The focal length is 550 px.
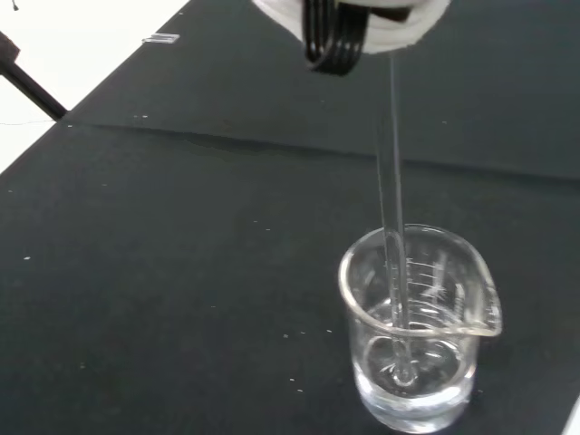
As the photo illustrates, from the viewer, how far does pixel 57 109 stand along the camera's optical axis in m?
0.602

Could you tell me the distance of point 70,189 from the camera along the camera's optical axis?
0.498m

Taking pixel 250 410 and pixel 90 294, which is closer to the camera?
pixel 250 410

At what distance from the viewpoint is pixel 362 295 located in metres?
0.291

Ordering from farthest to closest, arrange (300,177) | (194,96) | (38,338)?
(194,96)
(300,177)
(38,338)

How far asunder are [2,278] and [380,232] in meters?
0.308

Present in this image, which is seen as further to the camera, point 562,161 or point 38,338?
point 562,161

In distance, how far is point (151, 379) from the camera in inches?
13.70

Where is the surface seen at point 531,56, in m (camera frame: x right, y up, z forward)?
(0.235, 0.159, 0.550)

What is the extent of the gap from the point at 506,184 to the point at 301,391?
227mm

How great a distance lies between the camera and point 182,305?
386mm

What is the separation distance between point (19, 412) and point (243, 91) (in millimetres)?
363

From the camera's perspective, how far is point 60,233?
45.8 centimetres

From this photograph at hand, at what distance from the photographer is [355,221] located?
421mm

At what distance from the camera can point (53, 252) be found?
0.443 meters

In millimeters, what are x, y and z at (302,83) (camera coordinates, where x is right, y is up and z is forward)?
(10, 139, 573)

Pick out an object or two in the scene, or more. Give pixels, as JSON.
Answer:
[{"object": "thin glass rod", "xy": [391, 199]}, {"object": "small clear beaker", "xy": [415, 328]}]

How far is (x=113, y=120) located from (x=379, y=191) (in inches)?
11.61
